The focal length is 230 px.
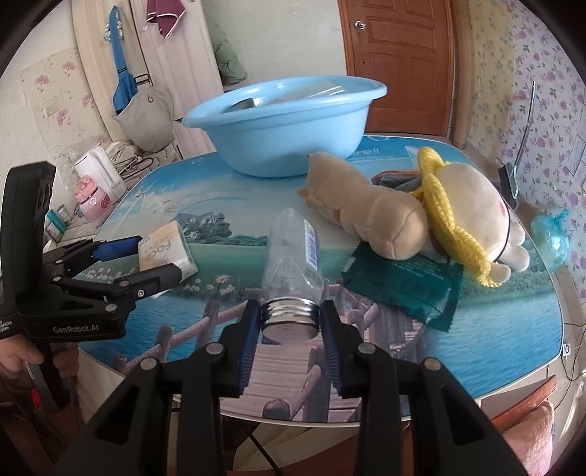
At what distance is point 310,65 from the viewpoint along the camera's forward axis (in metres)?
1.159

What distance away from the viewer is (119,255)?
0.180 m

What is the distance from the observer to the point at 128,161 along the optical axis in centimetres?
77.7

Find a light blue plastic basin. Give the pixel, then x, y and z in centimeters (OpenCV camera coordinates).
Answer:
(289, 131), at (0.0, -10.3, 18.2)

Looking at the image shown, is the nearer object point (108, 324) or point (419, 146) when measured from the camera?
point (108, 324)

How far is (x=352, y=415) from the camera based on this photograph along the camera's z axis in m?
0.091

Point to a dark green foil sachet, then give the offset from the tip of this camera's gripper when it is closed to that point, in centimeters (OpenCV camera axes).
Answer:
[403, 286], offset (7.1, -1.2, -0.1)

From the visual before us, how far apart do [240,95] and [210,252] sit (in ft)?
0.908

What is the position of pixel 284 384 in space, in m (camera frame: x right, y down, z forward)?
(-0.003, 0.077, 0.110)

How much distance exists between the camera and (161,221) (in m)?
0.239

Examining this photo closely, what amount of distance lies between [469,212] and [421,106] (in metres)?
1.828

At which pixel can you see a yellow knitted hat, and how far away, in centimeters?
(442,214), 10.4 centimeters

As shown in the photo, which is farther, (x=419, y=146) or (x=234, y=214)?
(x=419, y=146)

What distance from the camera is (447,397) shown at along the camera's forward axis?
0.152 ft

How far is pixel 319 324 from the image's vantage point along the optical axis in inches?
4.17

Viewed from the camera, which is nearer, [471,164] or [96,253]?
[96,253]

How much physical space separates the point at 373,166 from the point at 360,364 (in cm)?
23.5

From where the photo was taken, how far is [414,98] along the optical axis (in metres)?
1.235

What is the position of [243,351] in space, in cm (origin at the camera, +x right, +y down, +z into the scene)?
(-1.7, 3.9, 7.6)

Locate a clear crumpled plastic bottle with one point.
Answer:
[293, 252]

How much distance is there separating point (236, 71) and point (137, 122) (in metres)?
0.633
